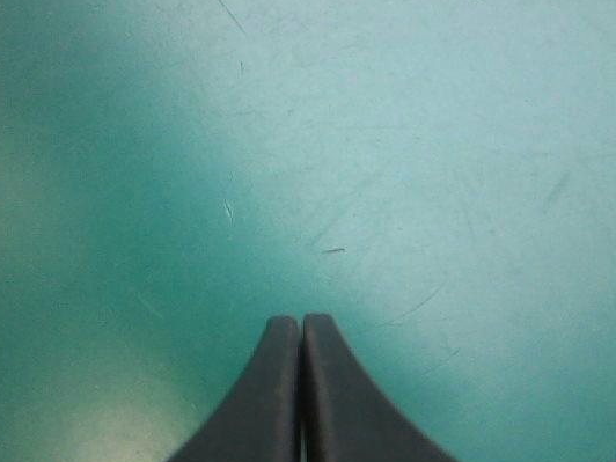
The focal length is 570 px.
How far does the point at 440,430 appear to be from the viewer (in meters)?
0.24

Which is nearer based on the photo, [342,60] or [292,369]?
[292,369]

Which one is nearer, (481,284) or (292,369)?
(292,369)

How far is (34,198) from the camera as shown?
0.864 feet

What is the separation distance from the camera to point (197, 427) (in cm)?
24.3

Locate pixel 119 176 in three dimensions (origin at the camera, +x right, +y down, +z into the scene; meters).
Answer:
(-0.087, -0.025, 0.262)

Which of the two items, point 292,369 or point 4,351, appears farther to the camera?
point 4,351

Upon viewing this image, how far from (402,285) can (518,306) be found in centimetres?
4.7

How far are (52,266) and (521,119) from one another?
218mm

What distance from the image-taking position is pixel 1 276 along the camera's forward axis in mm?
259

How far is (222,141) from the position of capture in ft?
0.86

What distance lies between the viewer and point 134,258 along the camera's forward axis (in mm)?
256

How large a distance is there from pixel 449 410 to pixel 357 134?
0.402 ft

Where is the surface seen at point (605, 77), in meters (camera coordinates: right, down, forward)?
(0.130, -0.068, 0.254)

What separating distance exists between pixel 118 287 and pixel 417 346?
0.432 ft

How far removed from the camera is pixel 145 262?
255mm

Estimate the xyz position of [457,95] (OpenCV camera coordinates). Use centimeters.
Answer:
(6.7, -6.1, 25.7)

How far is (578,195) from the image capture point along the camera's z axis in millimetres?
247

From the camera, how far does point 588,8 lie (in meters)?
0.26

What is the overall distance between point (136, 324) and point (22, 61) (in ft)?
0.46

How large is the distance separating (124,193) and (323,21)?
12.3 cm
